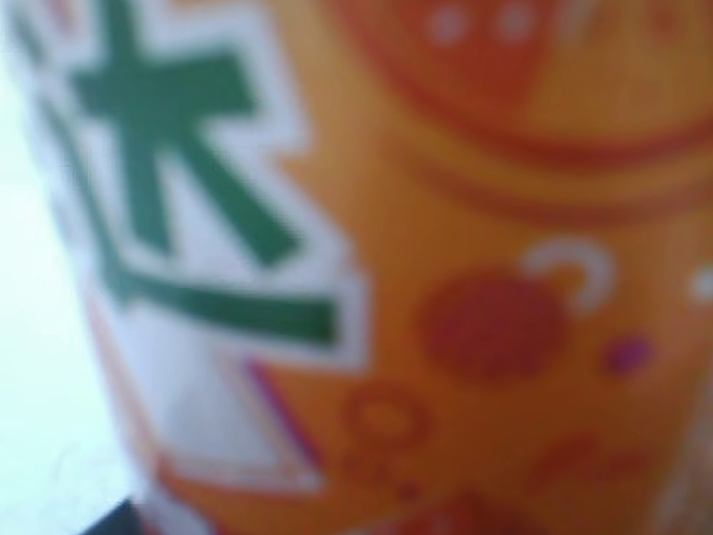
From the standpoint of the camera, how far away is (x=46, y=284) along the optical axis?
0.26 meters

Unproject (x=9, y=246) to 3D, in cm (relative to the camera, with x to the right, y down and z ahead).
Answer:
(-12.9, -0.8, 27.9)

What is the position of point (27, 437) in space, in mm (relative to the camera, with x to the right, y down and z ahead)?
(-88, 46, 203)

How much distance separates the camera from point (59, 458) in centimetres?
19.6

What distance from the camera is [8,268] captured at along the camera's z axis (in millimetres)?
268

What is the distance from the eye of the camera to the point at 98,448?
7.83 inches

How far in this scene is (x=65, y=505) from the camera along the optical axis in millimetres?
184

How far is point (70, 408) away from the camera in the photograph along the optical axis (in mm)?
211

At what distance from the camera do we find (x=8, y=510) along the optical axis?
184 mm

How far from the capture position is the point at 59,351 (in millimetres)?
231

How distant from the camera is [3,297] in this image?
254 mm
